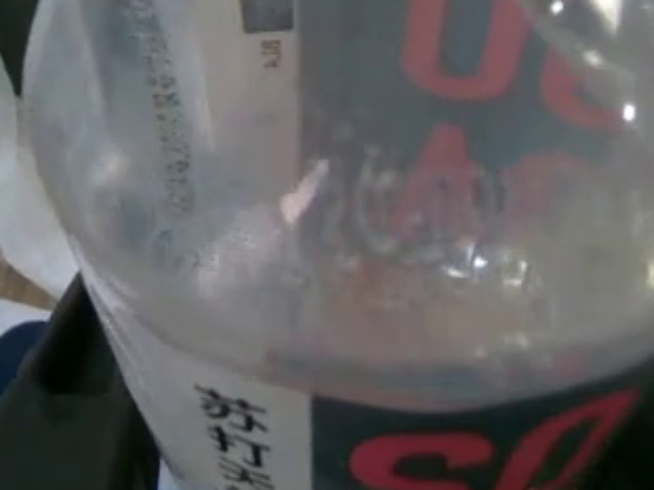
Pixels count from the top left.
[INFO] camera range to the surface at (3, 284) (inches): 8.6
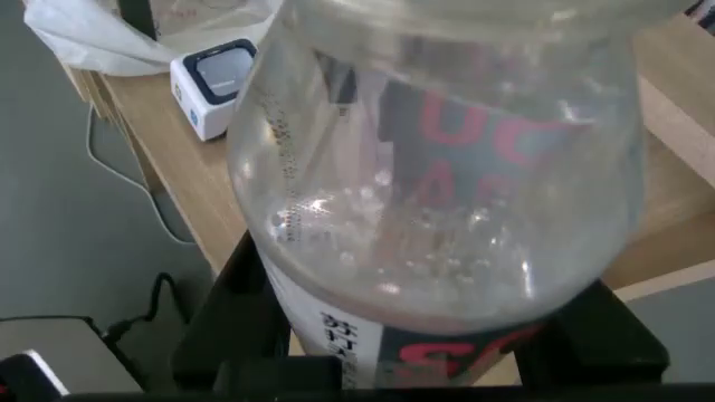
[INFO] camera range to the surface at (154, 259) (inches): 42.8
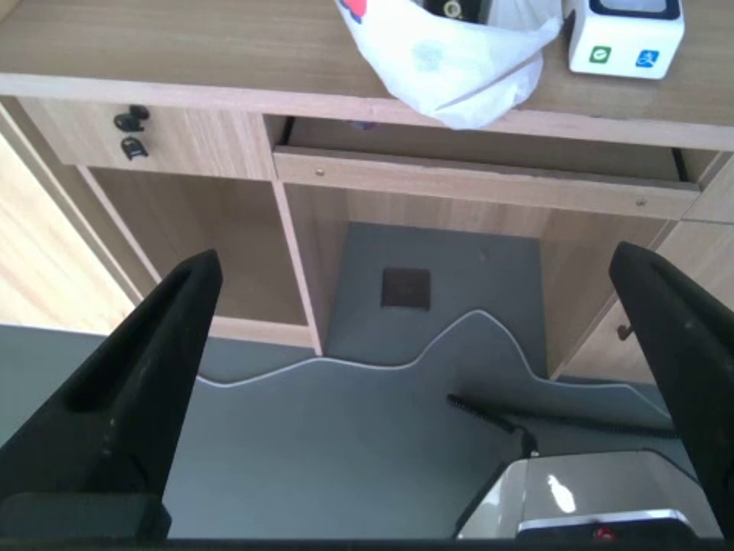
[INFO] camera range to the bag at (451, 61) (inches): 18.1
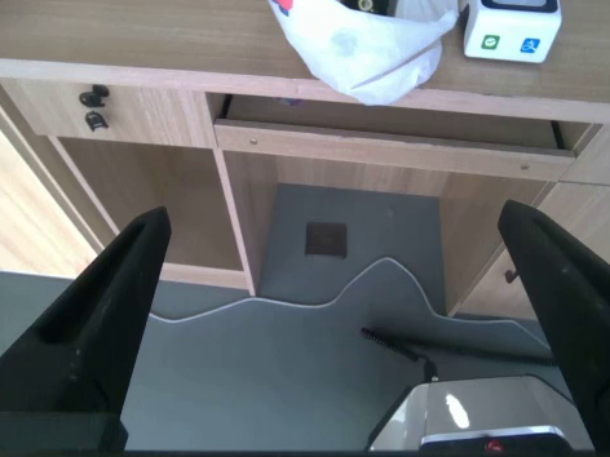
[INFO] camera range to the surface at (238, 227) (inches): 34.6
